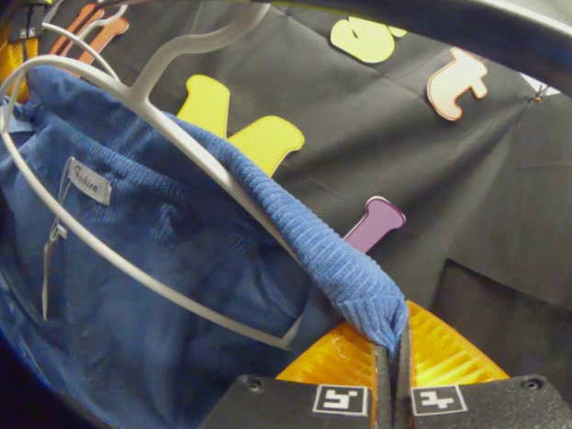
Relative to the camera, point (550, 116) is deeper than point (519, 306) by 11.8 cm.
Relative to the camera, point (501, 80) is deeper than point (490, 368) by 61.5 cm.
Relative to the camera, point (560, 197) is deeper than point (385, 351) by 37.6 cm.
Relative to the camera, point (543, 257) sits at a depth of 45.4 cm.
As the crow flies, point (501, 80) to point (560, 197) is 52.5 cm.
